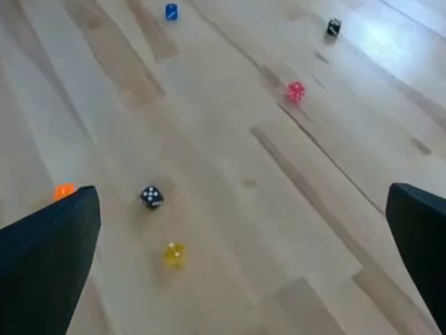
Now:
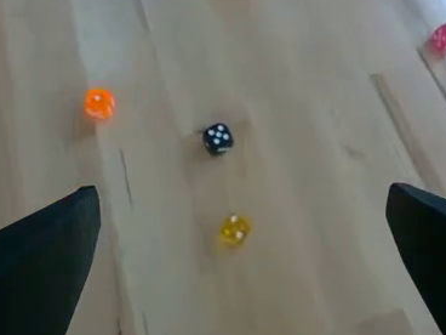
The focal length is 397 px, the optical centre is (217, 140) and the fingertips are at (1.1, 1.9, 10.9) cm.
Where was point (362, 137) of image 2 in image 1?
[253, 171]
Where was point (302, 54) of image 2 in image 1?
[200, 127]
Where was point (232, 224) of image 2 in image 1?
[172, 249]
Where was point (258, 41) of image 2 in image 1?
[168, 127]
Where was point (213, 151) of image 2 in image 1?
[150, 206]
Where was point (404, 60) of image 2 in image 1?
[271, 114]
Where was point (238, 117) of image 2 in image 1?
[163, 179]
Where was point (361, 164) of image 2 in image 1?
[255, 189]
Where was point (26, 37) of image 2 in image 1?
[3, 164]
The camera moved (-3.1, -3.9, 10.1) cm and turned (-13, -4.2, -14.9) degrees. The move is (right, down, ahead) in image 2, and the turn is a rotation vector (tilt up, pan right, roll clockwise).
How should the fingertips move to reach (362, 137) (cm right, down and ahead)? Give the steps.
In image 1: (253, 171)
Lens distortion: small
Corrected for the turn = (253, 171) rotated by (13, 4.2, 14.9) degrees = (285, 94)
Shift in x = 285 - 362 = -77 px
Pixels from centre = 285 - 217 = 68 px
Depth = (focal length × move right - pixels from centre × move ahead) / shift = (397 × (-3.1) - 68 × 10.1) / (-77) = (-1230.7 - 686.8) / (-77) = -1917.5 / (-77) = 24.9 cm
Right of the camera = (x - centre x) × depth / focal length = (362 - 217) × 24.9 / 397 = 9.1 cm
Down from the camera = (y - centre y) × depth / focal length = (137 - 140) × 24.9 / 397 = -0.2 cm
From the fingertips = (right, down, depth) - fingertips = (9.1, -0.2, 24.9) - (1.1, 1.9, 10.9) = (8.0, -2.1, 14.0) cm
Would the fingertips close on that exact spot? no
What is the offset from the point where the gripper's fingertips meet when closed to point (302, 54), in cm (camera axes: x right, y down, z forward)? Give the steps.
In image 1: (200, 127)
Lens distortion: small
Corrected for the turn = (200, 127) rotated by (13, 4.2, 14.9) degrees = (245, 35)
Shift in x = 245 - 302 = -57 px
Pixels from centre = 245 - 217 = 28 px
Depth = (focal length × move right - pixels from centre × move ahead) / shift = (397 × (-3.1) - 28 × 10.1) / (-57) = (-1230.7 - 282.8) / (-57) = -1513.5 / (-57) = 26.6 cm
Right of the camera = (x - centre x) × depth / focal length = (302 - 217) × 26.6 / 397 = 5.7 cm
Down from the camera = (y - centre y) × depth / focal length = (54 - 140) × 26.6 / 397 = -5.8 cm
From the fingertips = (right, down, depth) - fingertips = (5.7, -5.8, 26.6) - (1.1, 1.9, 10.9) = (4.6, -7.7, 15.7) cm
Would the fingertips close on that exact spot? no
